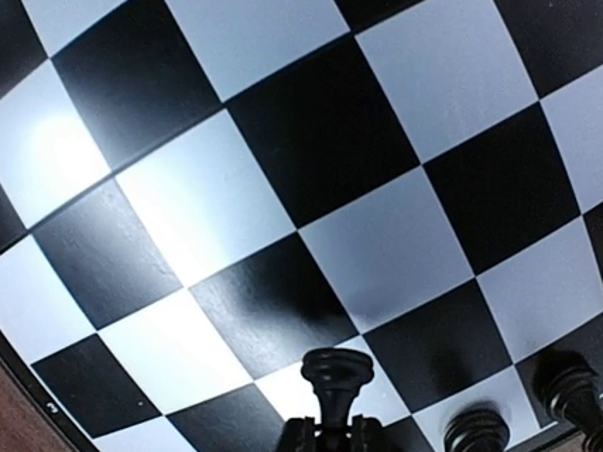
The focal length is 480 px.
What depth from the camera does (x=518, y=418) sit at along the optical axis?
4.98 inches

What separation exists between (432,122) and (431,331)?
52mm

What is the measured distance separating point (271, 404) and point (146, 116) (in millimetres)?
81

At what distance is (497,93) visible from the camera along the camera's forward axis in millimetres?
97

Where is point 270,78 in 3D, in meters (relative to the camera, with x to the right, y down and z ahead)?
(-0.007, -0.031, 0.098)

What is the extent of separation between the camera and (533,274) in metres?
0.111

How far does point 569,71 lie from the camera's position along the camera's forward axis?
9.4 centimetres

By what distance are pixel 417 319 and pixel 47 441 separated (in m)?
0.151

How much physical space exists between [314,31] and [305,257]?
51 millimetres

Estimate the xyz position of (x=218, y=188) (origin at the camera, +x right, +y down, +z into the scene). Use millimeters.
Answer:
(-19, -8, 107)

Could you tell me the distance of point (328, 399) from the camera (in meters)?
0.096

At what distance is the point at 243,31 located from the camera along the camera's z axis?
0.095m

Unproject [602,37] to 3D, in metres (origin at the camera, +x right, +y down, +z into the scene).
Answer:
(0.071, -0.043, 0.091)

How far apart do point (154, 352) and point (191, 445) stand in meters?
0.035

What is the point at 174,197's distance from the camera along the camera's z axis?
108 millimetres

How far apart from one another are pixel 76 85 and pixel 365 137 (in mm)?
68

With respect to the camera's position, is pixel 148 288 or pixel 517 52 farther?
pixel 148 288

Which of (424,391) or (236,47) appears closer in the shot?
(236,47)

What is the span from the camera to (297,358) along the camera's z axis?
12.0cm

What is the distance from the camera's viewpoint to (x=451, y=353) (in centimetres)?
11.9

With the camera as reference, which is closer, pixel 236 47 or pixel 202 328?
pixel 236 47
